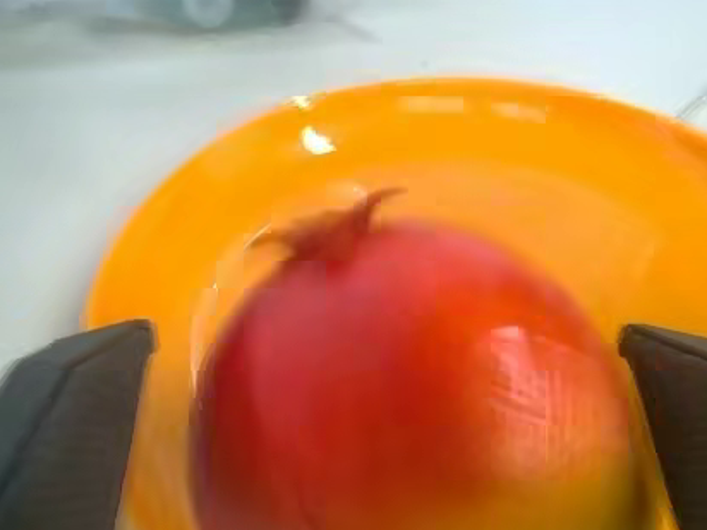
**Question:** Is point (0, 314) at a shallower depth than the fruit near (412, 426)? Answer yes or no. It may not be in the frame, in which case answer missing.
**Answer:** no

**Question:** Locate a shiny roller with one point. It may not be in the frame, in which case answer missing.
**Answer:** missing

